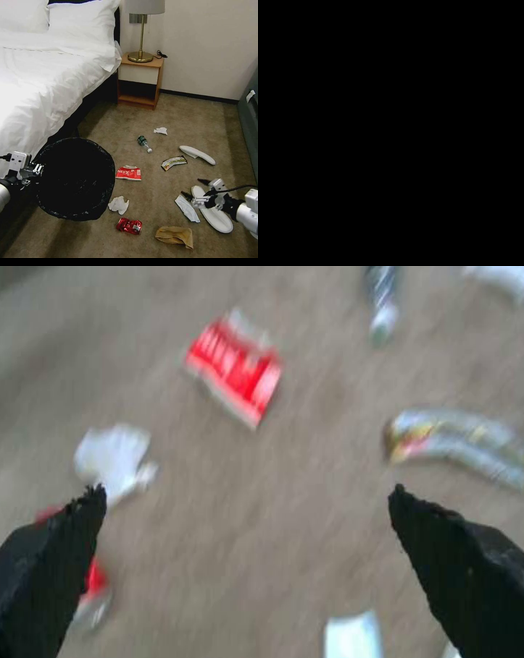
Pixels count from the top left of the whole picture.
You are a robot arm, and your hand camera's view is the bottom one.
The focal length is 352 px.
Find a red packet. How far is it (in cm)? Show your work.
Location: (233, 367)
Edge pixels: (213, 395), (269, 339)
Apparent size = √((269 − 213)² + (395 − 339)²) = 79 px
Physical size ≈ 11.5 cm
Depth = focal length × physical size / apparent size = 352 × 11.5 / 79 = 51.2 cm
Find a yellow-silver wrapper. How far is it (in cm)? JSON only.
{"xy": [463, 449], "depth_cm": 45.1}
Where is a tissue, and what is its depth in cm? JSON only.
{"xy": [111, 458], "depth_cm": 46.9}
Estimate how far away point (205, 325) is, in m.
0.571
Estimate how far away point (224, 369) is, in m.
0.514
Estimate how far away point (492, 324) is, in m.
0.533
